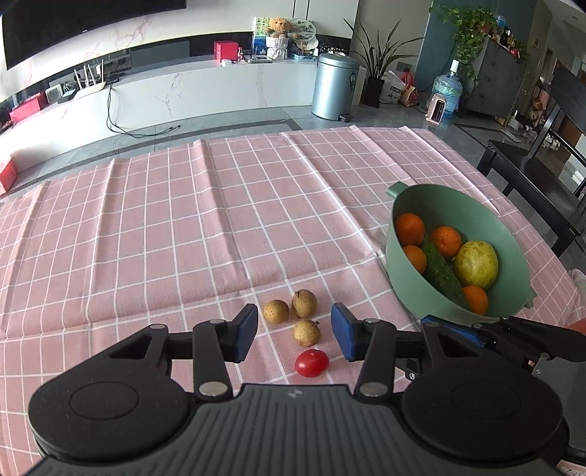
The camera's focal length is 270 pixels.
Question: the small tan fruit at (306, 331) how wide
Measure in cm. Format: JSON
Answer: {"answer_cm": 2.3}

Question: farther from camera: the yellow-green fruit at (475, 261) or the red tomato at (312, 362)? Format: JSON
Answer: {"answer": "yellow-green fruit"}

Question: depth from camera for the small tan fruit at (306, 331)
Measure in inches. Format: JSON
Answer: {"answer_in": 9.4}

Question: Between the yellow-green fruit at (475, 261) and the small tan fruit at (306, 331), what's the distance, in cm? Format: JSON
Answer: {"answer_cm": 21.8}

